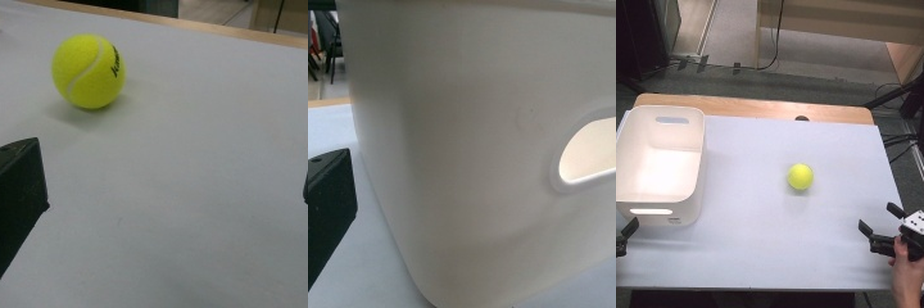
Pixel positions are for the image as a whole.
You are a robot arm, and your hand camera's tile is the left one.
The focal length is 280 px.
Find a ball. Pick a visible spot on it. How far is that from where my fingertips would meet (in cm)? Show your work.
Where the fingertips would meet: pixel (176, 169), depth ≈ 11.2 cm
Ball: pixel (86, 71), depth ≈ 23.1 cm
Ahead = object depth − fingertip depth = 23.1 − 11.2 = 11.9 cm
Right of the fingertips ≈ -6.5 cm
Down from the fingertips ≈ -7.5 cm
Straight-line distance = √(ahead² + right² + down²) = √(11.9² + (-6.5)² + (-7.5)²) = 15.5 cm
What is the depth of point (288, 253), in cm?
15.9
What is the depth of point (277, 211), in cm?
18.0
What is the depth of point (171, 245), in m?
0.165
